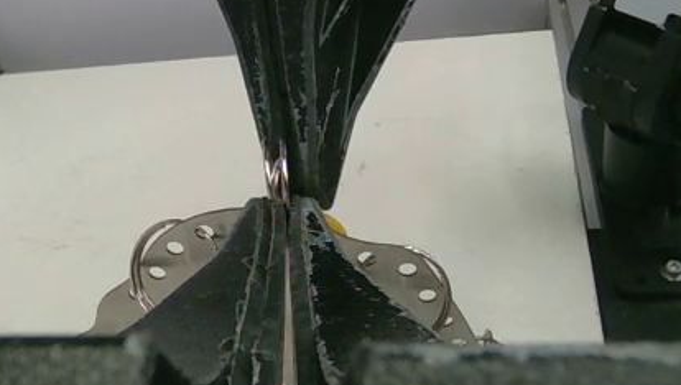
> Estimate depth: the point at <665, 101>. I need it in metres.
0.42m or so.
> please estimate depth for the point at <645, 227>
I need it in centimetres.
Estimated at 49cm.
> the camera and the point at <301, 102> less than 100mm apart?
No.
